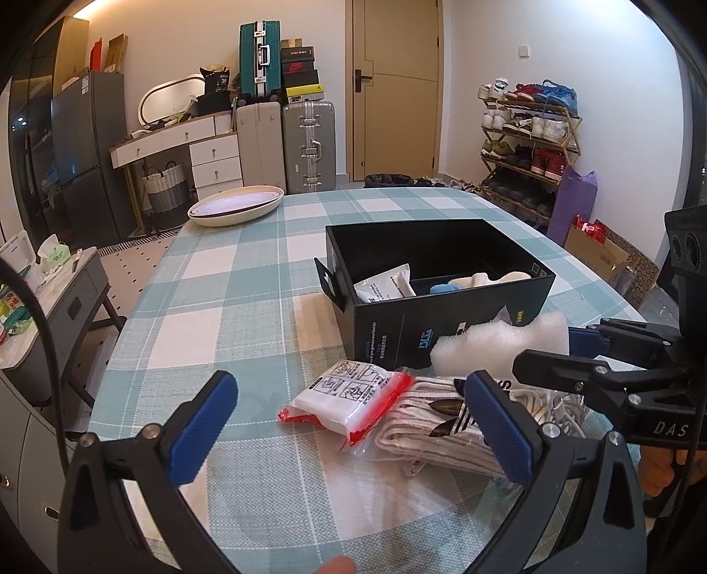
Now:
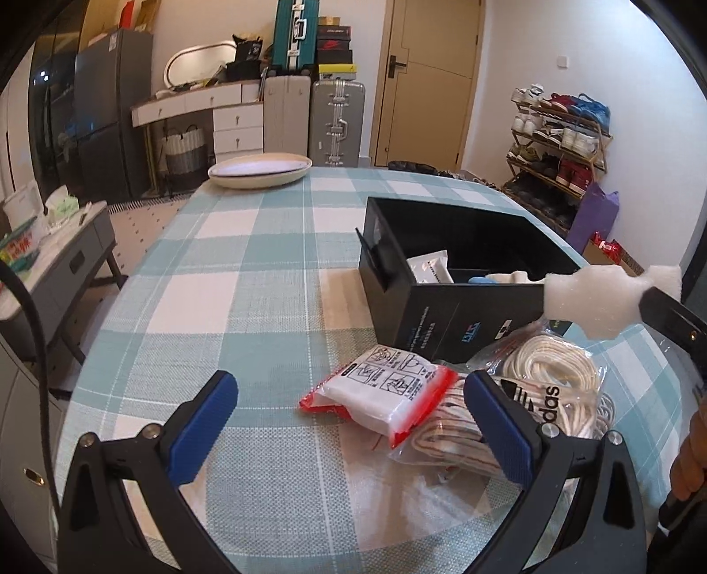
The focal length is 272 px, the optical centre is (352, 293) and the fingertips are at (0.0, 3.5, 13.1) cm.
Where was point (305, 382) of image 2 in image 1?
[285, 398]
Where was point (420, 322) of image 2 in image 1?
[372, 336]
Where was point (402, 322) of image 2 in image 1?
[355, 338]
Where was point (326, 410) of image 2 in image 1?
[301, 420]
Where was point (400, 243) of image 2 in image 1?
[349, 268]
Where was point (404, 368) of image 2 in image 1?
[361, 378]
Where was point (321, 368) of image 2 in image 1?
[297, 385]
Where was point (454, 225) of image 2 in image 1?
[413, 239]
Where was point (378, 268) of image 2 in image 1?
[336, 292]
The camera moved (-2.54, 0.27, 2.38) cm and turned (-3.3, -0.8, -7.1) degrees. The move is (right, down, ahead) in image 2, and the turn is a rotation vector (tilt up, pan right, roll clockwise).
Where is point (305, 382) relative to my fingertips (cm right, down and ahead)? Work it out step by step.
In image 1: (285, 398)
Lens distortion: too large to triangulate
Depth ~ 16.3 cm
Right of the camera ~ -2.9 cm
Down from the camera ~ 5.6 cm
Offset = (right, down, depth) - fingertips = (-2.9, 5.6, 16.3) - (0.0, 3.5, 13.1) = (-2.9, 2.1, 3.2) cm
Is that point where the fingertips would close? no
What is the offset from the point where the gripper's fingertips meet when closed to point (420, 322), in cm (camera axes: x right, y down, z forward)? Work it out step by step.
In image 1: (372, 336)
Lens distortion: small
With the camera's turn undone = (372, 336) rotated by (3.3, 0.8, 7.1) degrees = (371, 322)
Disparity in x = 371 - 420 = -49 px
Pixels from centre = 371 - 352 = 19 px
Depth = (focal length * move right - pixels from centre * move ahead) / disparity = (272 * (-2.54) - 19 * 2.38) / (-49) = (-690.88 - 45.22) / (-49) = -736.1 / (-49) = 15.0 cm
Right of the camera ~ 3.9 cm
Down from the camera ~ 1.6 cm
Offset = (right, down, depth) - fingertips = (3.9, 1.6, 15.0) - (0.0, 3.5, 13.1) = (3.9, -1.9, 1.9) cm
Is that point where the fingertips would close? no
